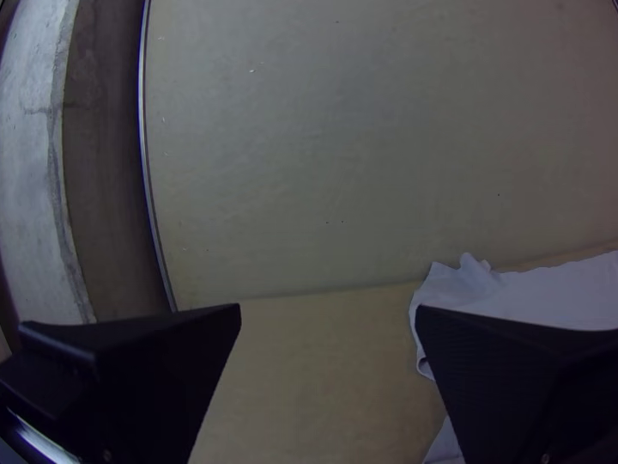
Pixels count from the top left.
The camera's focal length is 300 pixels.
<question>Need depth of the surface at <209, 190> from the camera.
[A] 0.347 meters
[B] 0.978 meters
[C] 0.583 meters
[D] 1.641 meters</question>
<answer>[C]</answer>
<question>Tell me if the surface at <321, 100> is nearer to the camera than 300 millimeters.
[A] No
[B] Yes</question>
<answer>[A]</answer>
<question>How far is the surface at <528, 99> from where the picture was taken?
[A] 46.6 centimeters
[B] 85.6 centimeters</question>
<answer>[A]</answer>
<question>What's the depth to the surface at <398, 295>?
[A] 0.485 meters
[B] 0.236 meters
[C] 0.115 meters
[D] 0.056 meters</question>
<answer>[A]</answer>
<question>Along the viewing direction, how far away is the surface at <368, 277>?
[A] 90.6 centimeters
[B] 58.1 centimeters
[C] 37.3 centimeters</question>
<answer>[B]</answer>
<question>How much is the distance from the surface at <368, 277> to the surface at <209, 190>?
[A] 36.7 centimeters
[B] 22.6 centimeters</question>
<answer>[A]</answer>
